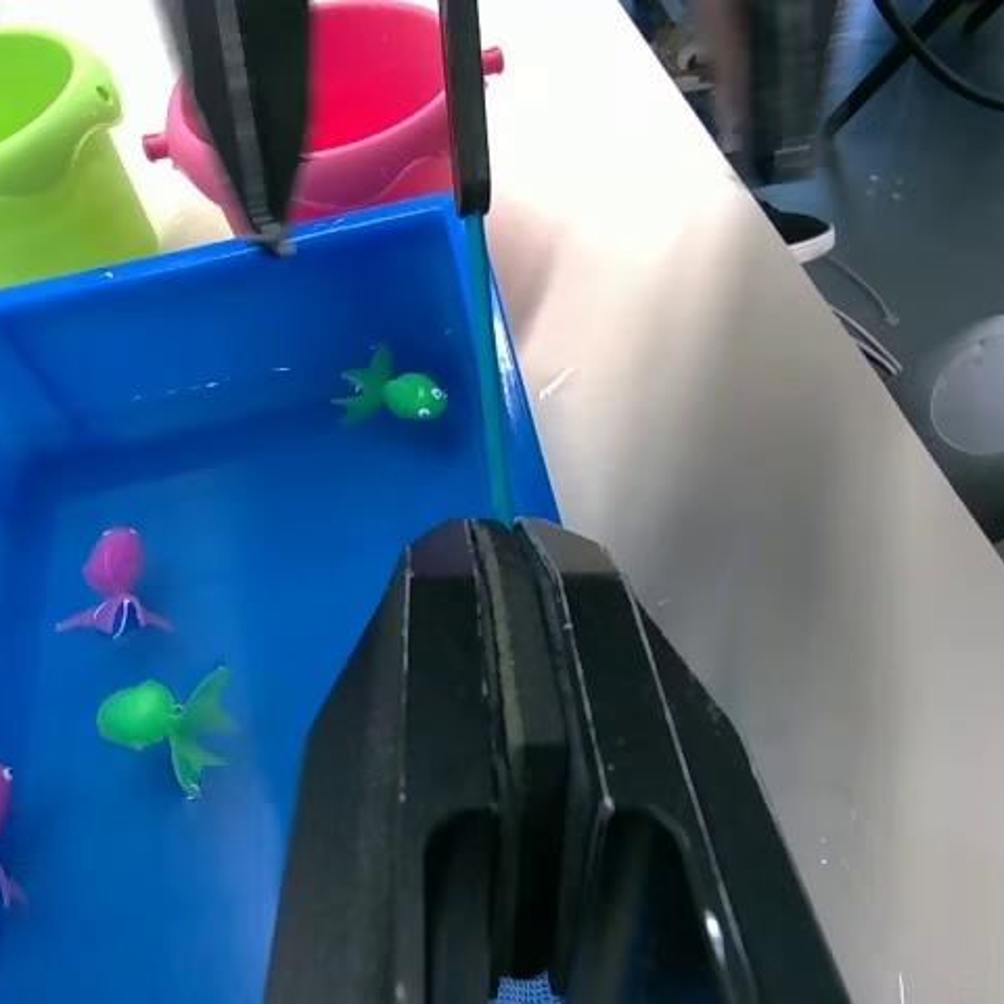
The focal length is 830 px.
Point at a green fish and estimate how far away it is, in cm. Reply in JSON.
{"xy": [413, 396], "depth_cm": 28.7}
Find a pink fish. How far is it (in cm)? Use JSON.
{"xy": [111, 569], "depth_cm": 25.6}
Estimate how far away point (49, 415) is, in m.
0.287
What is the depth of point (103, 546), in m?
0.260
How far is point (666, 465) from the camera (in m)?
0.300
